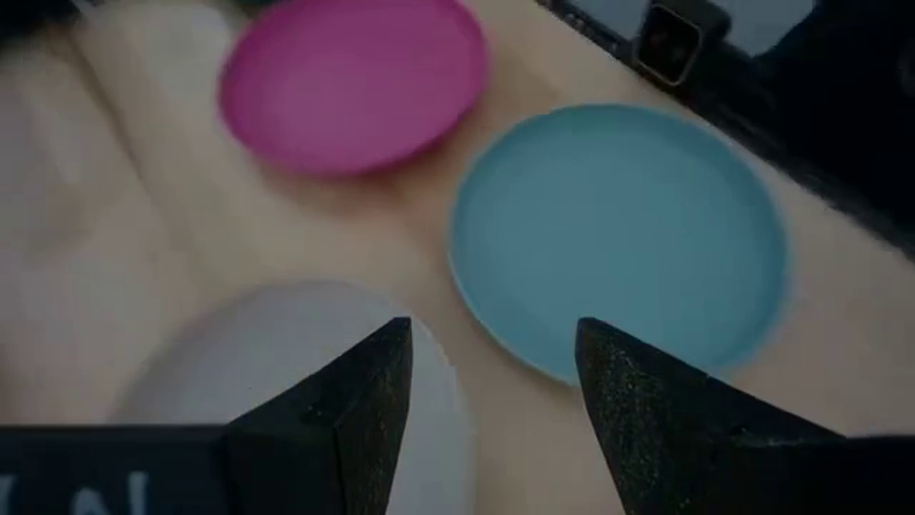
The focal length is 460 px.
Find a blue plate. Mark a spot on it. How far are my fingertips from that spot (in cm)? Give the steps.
Where the fingertips would meet: pixel (503, 342), depth: about 11.0 cm
Blue plate: pixel (618, 229), depth: about 28.3 cm
Forward = object depth - fingertip depth = 28.3 - 11.0 = 17.3 cm
Right of the fingertips: about 8.6 cm
Down from the fingertips: about -3.9 cm
Straight-line distance = sqrt(forward^2 + right^2 + down^2) = sqrt(17.3^2 + 8.6^2 + (-3.9)^2) = 19.7 cm
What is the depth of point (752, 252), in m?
0.263
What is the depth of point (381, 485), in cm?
7.8
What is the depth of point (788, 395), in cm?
23.2
